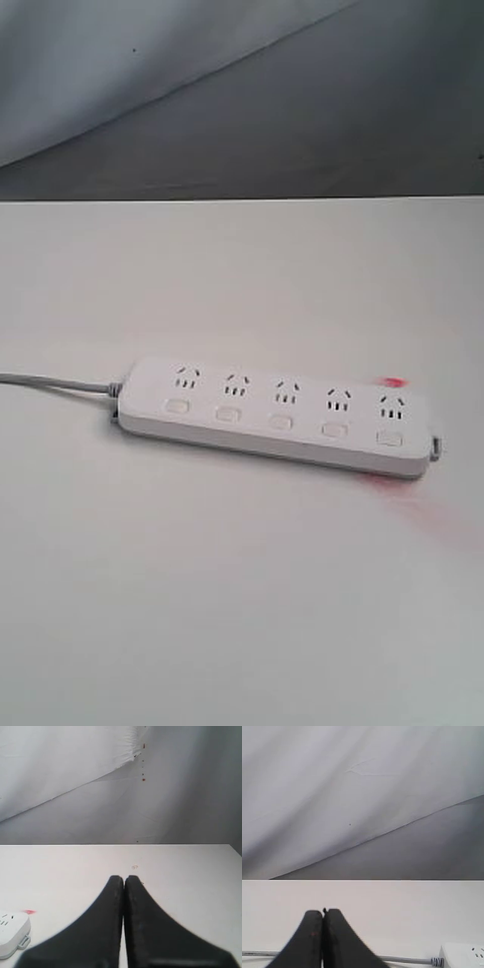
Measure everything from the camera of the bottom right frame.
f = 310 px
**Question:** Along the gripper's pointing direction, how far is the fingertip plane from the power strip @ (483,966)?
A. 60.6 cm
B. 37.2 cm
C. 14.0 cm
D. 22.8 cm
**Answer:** D

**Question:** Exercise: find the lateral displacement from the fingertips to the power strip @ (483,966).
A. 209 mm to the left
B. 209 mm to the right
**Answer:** B

